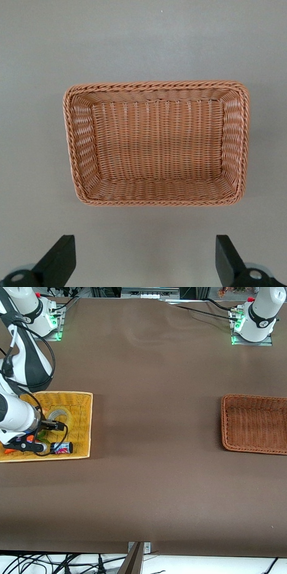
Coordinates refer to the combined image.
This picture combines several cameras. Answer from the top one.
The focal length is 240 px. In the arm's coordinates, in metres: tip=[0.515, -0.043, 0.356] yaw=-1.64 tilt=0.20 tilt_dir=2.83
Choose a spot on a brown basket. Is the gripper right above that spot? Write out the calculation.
Brown basket: pixel (156, 85)
Spot straight below the gripper: (163, 131)
Error right in the picture ≈ -0.012 m
Error up in the picture ≈ 0.096 m
Picture right, in the arm's axes = (cos(yaw), sin(yaw)) = (cos(-1.64), sin(-1.64)) = (-0.069, -0.998)
Picture up, in the arm's axes = (-sin(yaw), cos(yaw)) = (0.998, -0.069)
Move = error right * picture right + error up * picture up = -0.012 * (-0.069, -0.998) + 0.096 * (0.998, -0.069) = (0.097, 0.005) m
New position = tip + move = (0.515, -0.043) + (0.097, 0.005) = (0.612, -0.038) m
Distance to move = sqrt(0.097^2 + 0.005^2) = 0.097 m
Lined up (within 0.02 m)? 0.097 >= 0.02, so no
